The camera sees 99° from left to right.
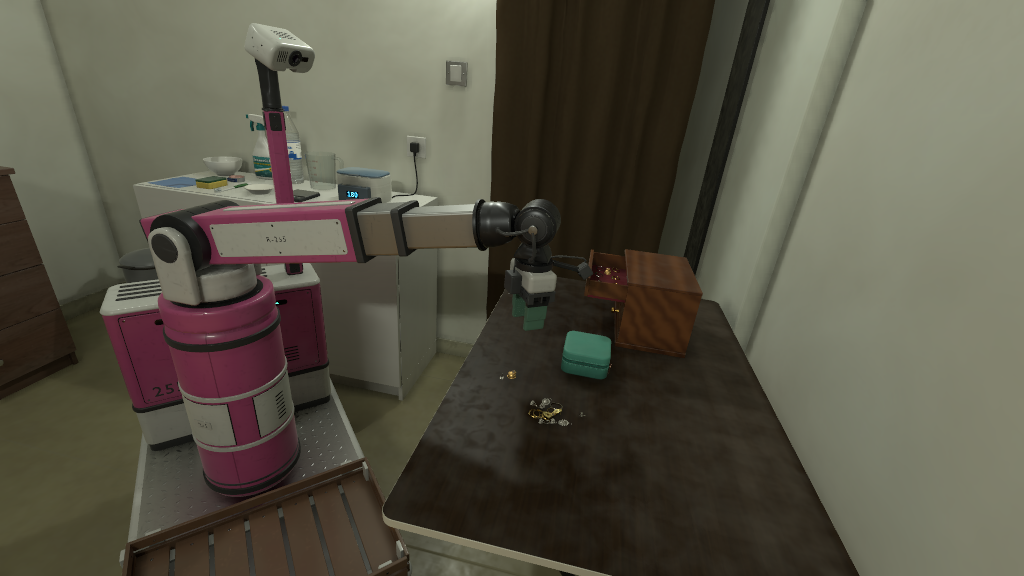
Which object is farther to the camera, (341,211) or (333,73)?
(333,73)

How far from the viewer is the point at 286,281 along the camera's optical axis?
1.266 meters

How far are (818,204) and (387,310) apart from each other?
1390 millimetres

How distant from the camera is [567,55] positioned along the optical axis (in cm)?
155.4

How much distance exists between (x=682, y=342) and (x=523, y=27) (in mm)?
1240

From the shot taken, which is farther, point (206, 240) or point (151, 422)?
point (151, 422)

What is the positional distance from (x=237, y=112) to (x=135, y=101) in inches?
21.44

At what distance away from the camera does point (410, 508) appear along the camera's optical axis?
1.900 ft

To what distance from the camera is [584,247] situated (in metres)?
1.840

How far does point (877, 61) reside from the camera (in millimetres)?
784

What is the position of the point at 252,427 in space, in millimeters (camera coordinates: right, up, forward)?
(-617, -332, 1044)

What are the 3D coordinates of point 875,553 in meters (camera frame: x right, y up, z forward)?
(0.501, -0.366, 0.605)

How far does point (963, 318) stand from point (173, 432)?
169.2 cm

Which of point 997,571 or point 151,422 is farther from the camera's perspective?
point 151,422

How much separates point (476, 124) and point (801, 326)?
1.364 m

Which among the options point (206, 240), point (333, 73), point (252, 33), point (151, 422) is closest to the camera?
point (206, 240)

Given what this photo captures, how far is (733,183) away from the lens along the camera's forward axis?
1359 millimetres

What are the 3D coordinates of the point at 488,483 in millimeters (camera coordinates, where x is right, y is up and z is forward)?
(-34, -279, 626)

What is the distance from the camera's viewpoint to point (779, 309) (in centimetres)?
101.2

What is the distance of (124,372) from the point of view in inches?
44.04

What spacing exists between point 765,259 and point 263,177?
1.988m

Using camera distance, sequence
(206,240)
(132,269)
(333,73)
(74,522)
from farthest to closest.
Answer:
(132,269), (333,73), (74,522), (206,240)

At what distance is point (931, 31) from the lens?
0.659 m
